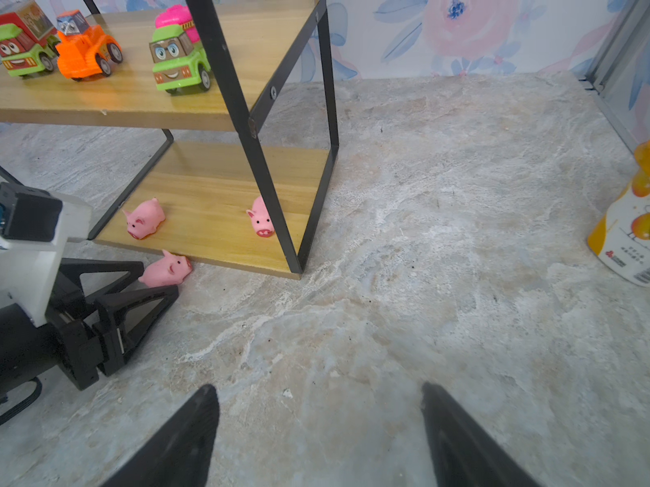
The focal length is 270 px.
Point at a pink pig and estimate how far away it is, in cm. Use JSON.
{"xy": [147, 215], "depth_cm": 33.1}
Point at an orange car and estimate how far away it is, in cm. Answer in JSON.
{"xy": [87, 48], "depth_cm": 20.3}
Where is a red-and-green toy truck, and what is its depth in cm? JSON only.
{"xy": [25, 39], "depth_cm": 21.6}
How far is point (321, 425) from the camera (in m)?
0.217
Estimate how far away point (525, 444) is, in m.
0.196
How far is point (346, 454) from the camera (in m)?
0.205
